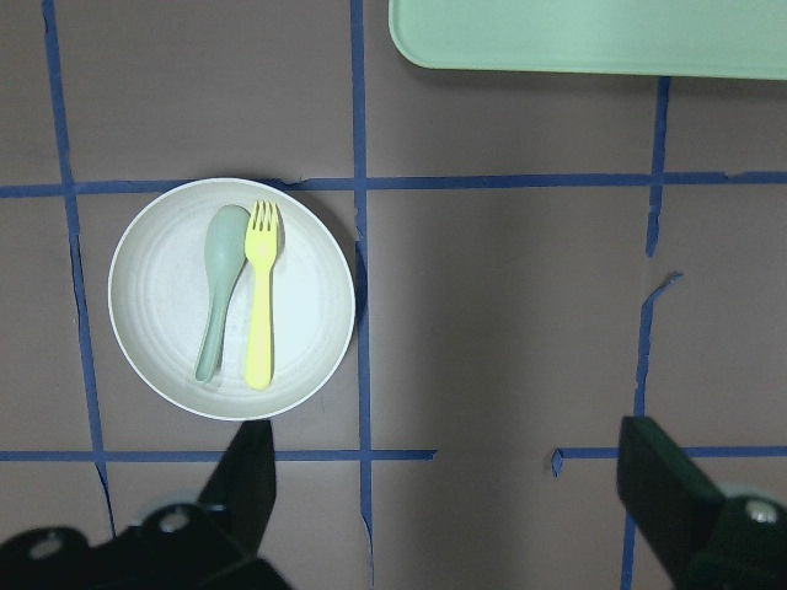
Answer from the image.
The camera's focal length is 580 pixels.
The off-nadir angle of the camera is 12 deg.
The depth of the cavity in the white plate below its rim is 21 mm.
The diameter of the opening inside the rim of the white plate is 192 mm.
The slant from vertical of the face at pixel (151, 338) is 60 deg.
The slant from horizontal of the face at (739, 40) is 1 deg.
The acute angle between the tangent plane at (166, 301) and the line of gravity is 82 deg.
